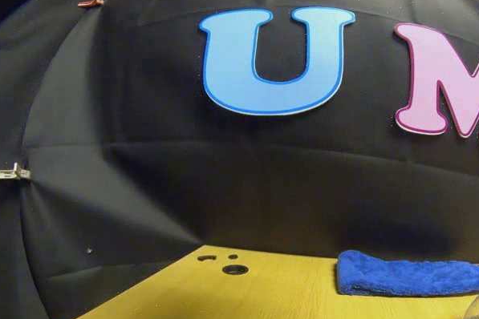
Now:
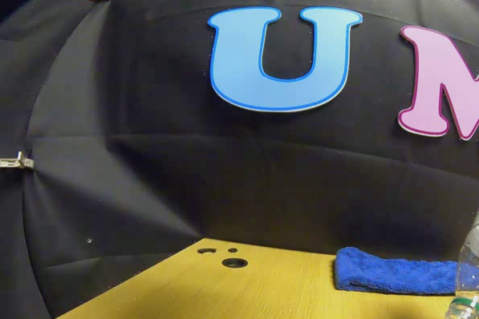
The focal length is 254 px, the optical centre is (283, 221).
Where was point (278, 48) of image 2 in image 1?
[270, 50]
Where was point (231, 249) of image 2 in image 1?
[231, 256]
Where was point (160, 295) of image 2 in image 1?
[161, 303]
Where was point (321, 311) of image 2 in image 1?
[323, 316]
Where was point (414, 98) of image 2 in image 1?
[411, 97]
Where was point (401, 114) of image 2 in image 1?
[399, 113]
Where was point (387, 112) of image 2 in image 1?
[384, 112]
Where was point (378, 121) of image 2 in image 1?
[375, 121]
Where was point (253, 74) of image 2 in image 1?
[246, 78]
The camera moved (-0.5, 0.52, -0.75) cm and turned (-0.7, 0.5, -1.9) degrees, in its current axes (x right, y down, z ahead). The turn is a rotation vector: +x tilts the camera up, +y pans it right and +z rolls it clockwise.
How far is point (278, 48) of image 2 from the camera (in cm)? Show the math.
In image 1: (270, 50)
Lens distortion: too large to triangulate
Estimated depth ≈ 41.9 cm
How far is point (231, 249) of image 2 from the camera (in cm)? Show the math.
In image 1: (231, 256)
Lens distortion: too large to triangulate
Estimated depth ≈ 62.6 cm
